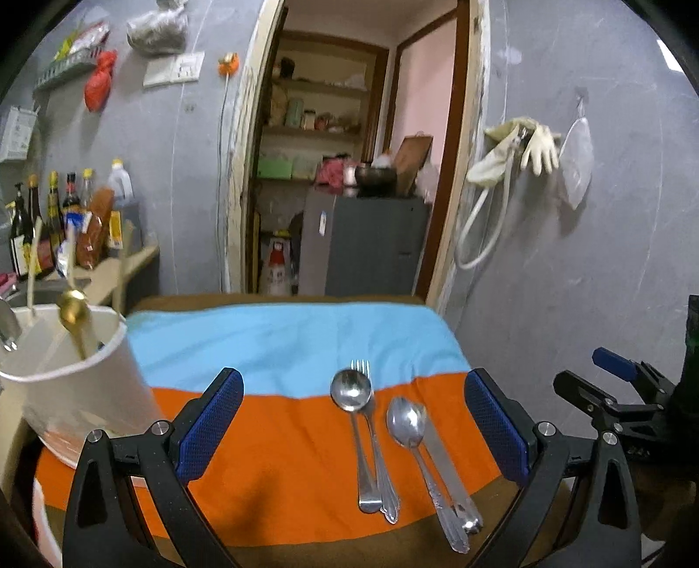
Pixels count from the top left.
**Checking: how far is the point at (341,202) from the point at (294,110) (centimetres)?**
114.7 cm

**Compare the depth of the point at (341,202) and the point at (378,252); which is closer to the camera?**
the point at (341,202)

**Need to know the nearer one: the point at (441,372) or the point at (401,434).**
the point at (401,434)

**Roughly how far is the point at (378,252) from the point at (393,418) in the actual scene (centimetres)?**
104.6 cm

**Can you see whether the point at (294,110) or the point at (393,418) is farther from the camera?**
the point at (294,110)

